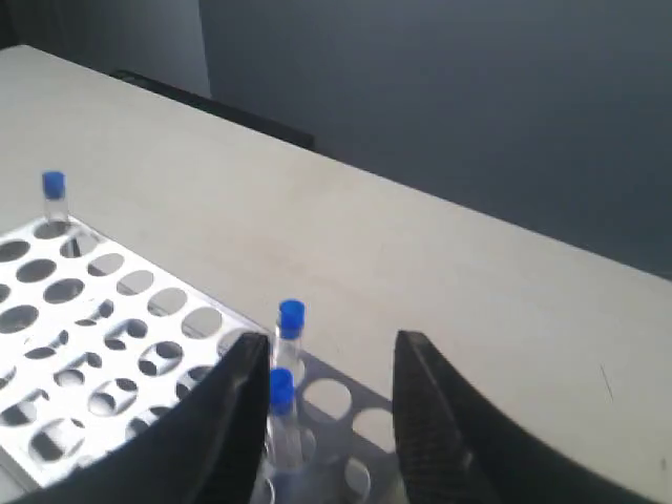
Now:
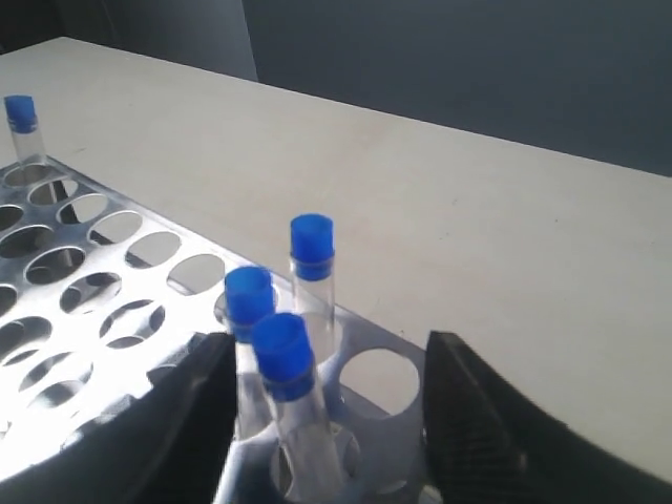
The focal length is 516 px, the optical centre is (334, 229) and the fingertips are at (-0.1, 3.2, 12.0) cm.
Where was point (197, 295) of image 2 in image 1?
[206, 338]
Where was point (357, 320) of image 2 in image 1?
[313, 359]
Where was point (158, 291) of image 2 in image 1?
[176, 335]
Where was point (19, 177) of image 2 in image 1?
[46, 232]
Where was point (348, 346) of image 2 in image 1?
[308, 375]
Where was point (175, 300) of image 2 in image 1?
[190, 342]
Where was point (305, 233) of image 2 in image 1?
[287, 313]
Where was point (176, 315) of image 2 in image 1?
[192, 353]
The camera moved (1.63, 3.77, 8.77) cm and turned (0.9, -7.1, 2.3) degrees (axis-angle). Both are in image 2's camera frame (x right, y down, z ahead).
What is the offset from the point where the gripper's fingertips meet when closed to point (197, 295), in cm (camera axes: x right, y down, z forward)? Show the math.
Same point in image 1: (206, 338)
Lens distortion: small
Without the rotation = (206, 338) rotated by (-0.9, 7.1, -2.3) degrees = (276, 348)
Parallax in x = 276 - 197 = 79 px
Pixels from centre = 276 - 334 = -58 px
Depth = (focal length * move right - pixels from centre * move ahead) / parallax = (516 * 1.63 - (-58) * 8.77) / 79 = (841.08 - (-508.66)) / 79 = 1349.74 / 79 = 17.1 cm
Right of the camera = (x - centre x) * depth / focal length = (197 - 334) * 17.1 / 516 = -4.5 cm
Down from the camera = (y - centre y) * depth / focal length = (295 - 229) * 17.1 / 516 = 2.2 cm
Offset = (right, down, depth) - fingertips = (-4.5, 2.2, 17.1) - (-0.1, 3.2, 12.0) = (-4.4, -1.0, 5.1) cm
Is that point where the fingertips would close? no
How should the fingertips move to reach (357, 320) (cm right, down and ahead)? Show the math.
Same point in image 1: (313, 359)
Lens distortion: small
Without the rotation = (313, 359) rotated by (-0.9, 7.1, -2.3) degrees = (383, 368)
Parallax in y = 368 - 320 = 48 px
Pixels from centre = 368 - 229 = 139 px
Depth = (focal length * move down - pixels from centre * move ahead) / parallax = (516 * 3.77 - 139 * 8.77) / 48 = (1945.32 - 1219.03) / 48 = 726.29 / 48 = 15.1 cm
Right of the camera = (x - centre x) * depth / focal length = (357 - 334) * 15.1 / 516 = 0.7 cm
Down from the camera = (y - centre y) * depth / focal length = (320 - 229) * 15.1 / 516 = 2.7 cm
Offset = (right, down, depth) - fingertips = (0.7, 2.7, 15.1) - (-0.1, 3.2, 12.0) = (0.8, -0.5, 3.1) cm
Is that point where the fingertips would close? no
